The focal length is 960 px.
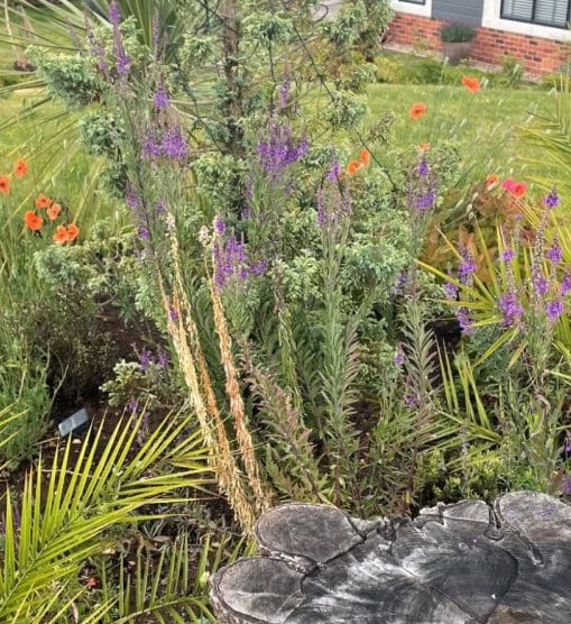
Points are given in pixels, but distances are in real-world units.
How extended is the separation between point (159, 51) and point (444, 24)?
12645 mm

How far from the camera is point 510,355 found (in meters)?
2.74

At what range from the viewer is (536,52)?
44.5 ft

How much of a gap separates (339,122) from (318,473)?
122cm

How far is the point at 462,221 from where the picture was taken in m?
3.96

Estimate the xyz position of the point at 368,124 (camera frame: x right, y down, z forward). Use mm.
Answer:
(556, -1262, 6474)

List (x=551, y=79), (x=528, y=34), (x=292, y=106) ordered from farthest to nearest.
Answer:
(x=528, y=34) > (x=551, y=79) > (x=292, y=106)

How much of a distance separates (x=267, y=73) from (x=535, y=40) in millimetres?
11234

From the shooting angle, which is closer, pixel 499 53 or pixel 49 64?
pixel 49 64

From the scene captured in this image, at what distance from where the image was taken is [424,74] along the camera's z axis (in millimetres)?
11655

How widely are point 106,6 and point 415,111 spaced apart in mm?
1672

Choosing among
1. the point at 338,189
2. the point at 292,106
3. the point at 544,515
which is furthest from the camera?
the point at 292,106

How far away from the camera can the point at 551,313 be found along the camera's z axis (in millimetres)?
2324

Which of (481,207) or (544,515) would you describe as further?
(481,207)

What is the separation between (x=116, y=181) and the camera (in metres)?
3.13

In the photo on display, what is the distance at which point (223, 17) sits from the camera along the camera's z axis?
3205 millimetres

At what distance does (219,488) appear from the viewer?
2665mm

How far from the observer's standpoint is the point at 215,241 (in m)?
2.26

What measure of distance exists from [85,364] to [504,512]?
6.41 ft

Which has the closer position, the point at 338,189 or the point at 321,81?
the point at 338,189

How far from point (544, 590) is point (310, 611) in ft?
1.46

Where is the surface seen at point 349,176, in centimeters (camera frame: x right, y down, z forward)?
(22, -47, 333)

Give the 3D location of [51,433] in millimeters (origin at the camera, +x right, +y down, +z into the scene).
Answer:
(-821, 426, 3346)
